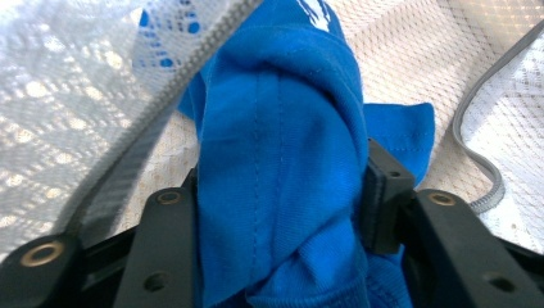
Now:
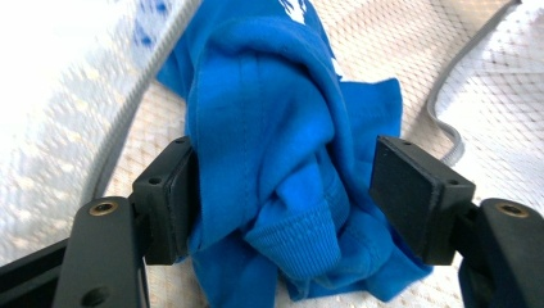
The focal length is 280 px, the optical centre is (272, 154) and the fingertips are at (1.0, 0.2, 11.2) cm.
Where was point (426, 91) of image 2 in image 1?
[450, 113]
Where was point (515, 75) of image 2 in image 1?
out of view
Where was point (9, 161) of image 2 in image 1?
out of view
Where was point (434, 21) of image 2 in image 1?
[456, 34]
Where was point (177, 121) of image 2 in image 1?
[193, 141]
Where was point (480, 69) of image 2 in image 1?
[510, 90]
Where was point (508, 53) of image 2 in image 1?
[542, 73]
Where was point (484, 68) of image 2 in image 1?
[514, 89]
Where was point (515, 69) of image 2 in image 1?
out of view
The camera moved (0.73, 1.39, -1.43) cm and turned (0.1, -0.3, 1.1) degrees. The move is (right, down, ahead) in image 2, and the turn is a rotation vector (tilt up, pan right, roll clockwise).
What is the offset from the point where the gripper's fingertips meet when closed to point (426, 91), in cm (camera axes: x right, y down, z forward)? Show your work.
Match in image 1: (450, 113)
Lens distortion: small
With the camera's turn undone = (450, 113) rotated by (-0.1, 0.3, -1.1) degrees = (451, 110)
Shift in x = 451 - 426 = 25 px
Pixels from centre = 451 - 272 = 179 px
Depth = (focal length * move right - pixels from centre * move ahead) / shift = (280 * 0.73 - 179 * (-1.43)) / 25 = (204.4 - (-255.97)) / 25 = 460.37 / 25 = 18.4 cm
Right of the camera ≈ 10.3 cm
Down from the camera ≈ -4.2 cm
From the fingertips = (right, down, depth) - fingertips = (10.3, -4.2, 18.4) - (1.0, 0.2, 11.2) = (9.3, -4.4, 7.2) cm
Would the fingertips close on that exact spot? no
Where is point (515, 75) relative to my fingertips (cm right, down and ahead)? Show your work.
Match in image 1: out of view, so can't triangulate
Depth ≈ 17.7 cm
Right of the camera ≈ 15.6 cm
Down from the camera ≈ -5.1 cm
From the fingertips = (right, down, depth) - fingertips = (15.6, -5.1, 17.7) - (1.0, 0.2, 11.2) = (14.6, -5.3, 6.5) cm
Would the fingertips close on that exact spot? no
